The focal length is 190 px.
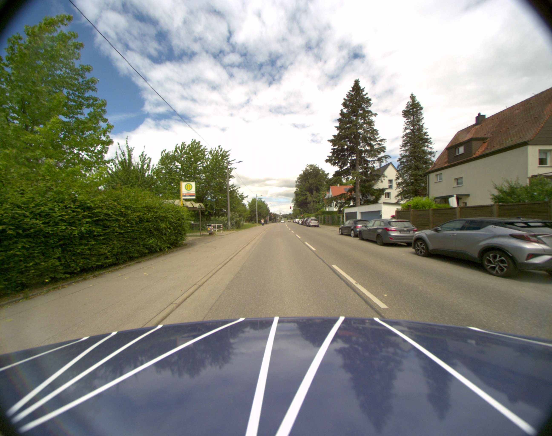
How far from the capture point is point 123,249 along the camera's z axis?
20.5ft

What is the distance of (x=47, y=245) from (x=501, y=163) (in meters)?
26.7

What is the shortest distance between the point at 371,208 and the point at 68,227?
962 inches

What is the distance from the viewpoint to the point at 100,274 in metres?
5.74

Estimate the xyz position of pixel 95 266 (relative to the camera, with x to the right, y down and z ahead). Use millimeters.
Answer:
(-5000, 1276, 5329)

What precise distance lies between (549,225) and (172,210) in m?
15.3

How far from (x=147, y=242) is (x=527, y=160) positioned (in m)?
24.9

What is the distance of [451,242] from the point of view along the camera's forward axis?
6.27m

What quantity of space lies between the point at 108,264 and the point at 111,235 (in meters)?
0.84

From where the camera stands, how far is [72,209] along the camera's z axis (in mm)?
4887

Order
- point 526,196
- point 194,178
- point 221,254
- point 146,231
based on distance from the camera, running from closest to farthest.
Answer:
point 146,231, point 221,254, point 526,196, point 194,178

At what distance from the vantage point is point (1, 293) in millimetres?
3480

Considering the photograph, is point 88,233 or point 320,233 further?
point 320,233

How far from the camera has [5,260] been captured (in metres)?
3.60

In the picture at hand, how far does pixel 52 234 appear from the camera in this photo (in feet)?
14.2

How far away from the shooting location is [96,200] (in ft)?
20.4

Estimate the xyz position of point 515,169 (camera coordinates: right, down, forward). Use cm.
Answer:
(1846, -394, 1500)

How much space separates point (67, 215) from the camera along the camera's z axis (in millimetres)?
4636

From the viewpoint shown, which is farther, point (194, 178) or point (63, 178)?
point (194, 178)

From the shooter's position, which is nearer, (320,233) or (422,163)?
(320,233)

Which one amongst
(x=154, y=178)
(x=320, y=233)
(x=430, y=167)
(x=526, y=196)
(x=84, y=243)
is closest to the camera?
(x=84, y=243)

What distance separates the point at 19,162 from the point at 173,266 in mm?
4466

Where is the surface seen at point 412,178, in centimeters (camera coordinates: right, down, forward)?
(1933, -603, 2774)
